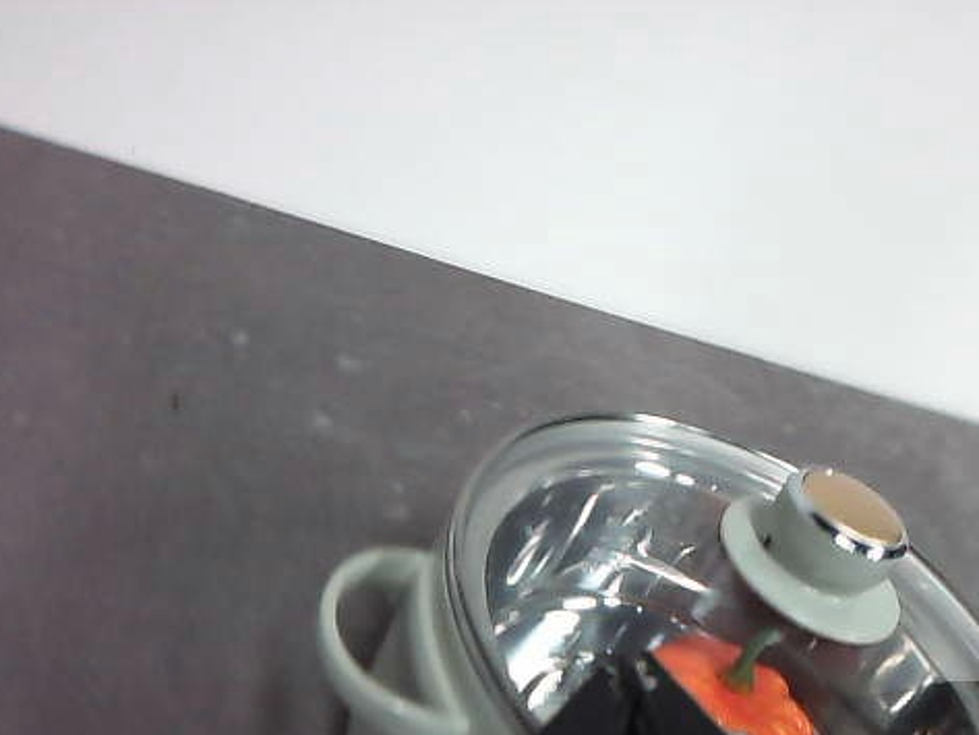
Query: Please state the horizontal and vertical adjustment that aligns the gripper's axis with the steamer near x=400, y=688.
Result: left: 70 mm, then down: 85 mm
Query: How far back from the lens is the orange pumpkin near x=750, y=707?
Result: 353 mm
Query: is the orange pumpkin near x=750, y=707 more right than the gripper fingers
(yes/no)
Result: yes
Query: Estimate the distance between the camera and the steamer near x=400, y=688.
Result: 288 mm
